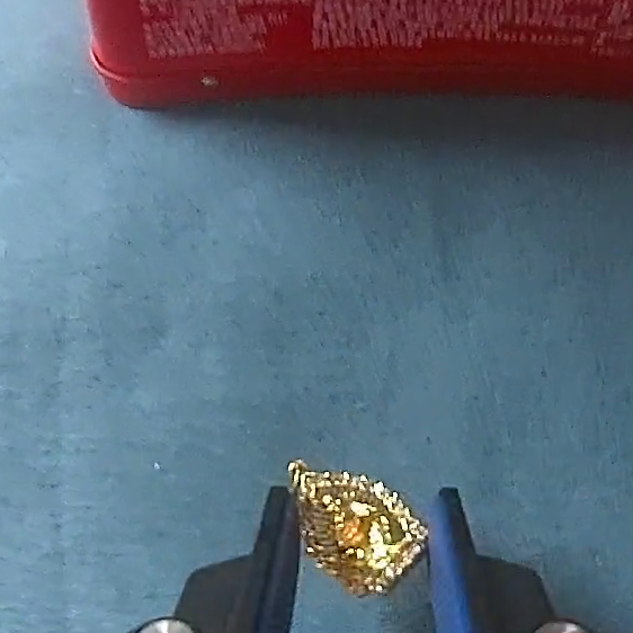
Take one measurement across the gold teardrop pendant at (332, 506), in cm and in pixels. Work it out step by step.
Real size: about 2.9 cm
Edges: (288, 466), (404, 572)
Size in pixels = sqrt((404 - 288)^2 + (572 - 466)^2) = 157 px
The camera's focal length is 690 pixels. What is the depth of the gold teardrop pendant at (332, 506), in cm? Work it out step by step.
Distance from the camera = focal length * real size / size in pixels = 690 * 2.9 / 157 = 12.7 cm
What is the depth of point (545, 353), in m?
0.170
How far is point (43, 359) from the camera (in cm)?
15.3
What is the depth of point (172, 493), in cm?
14.6
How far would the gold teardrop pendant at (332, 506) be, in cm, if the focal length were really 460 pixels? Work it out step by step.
Distance from the camera = focal length * real size / size in pixels = 460 * 2.9 / 157 = 8.5 cm
